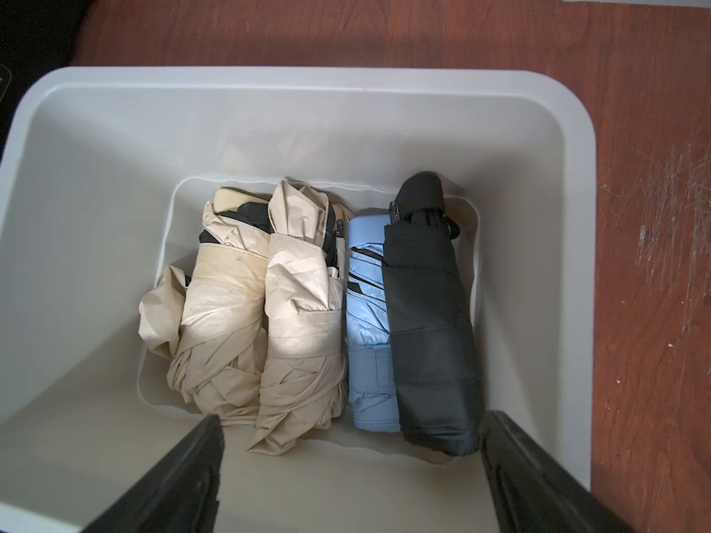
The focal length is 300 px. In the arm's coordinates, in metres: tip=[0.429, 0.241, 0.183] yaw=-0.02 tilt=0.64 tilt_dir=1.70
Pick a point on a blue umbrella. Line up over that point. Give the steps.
Blue umbrella: pixel (367, 300)
Where the gripper would land: (380, 370)
Error right in the image ≈ -0.010 m
Error up in the image ≈ 0.046 m
Image right, in the arm's axes = (cos(yaw), sin(yaw)) = (cos(-0.02), sin(-0.02)) = (1.000, -0.020)
Image up, in the arm's axes = (-sin(yaw), cos(yaw)) = (0.020, 1.000)
Move = error right × image right + error up × image up = -0.010 × (1.000, -0.020) + 0.046 × (0.020, 1.000) = (-0.009, 0.046) m
Goal = tip + move = (0.429, 0.241) + (-0.009, 0.046) = (0.420, 0.287) m
Length of the move = √((-0.009)² + 0.046²) = 0.047 m
Lined up before the move (within 0.02 m)? 0.047 ≥ 0.02, so no
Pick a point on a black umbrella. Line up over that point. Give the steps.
Black umbrella: pixel (429, 314)
Where the gripper would land: (380, 370)
Error right in the image ≈ 0.031 m
Error up in the image ≈ 0.036 m
Image right, in the arm's axes = (cos(yaw), sin(yaw)) = (cos(-0.02), sin(-0.02)) = (1.000, -0.020)
Image up, in the arm's axes = (-sin(yaw), cos(yaw)) = (0.020, 1.000)
Move = error right × image right + error up × image up = 0.031 × (1.000, -0.020) + 0.036 × (0.020, 1.000) = (0.032, 0.035) m
Goal = tip + move = (0.429, 0.241) + (0.032, 0.035) = (0.461, 0.276) m
Length of the move = √(0.032² + 0.035²) = 0.047 m
Lined up before the move (within 0.02 m)? 0.047 ≥ 0.02, so no
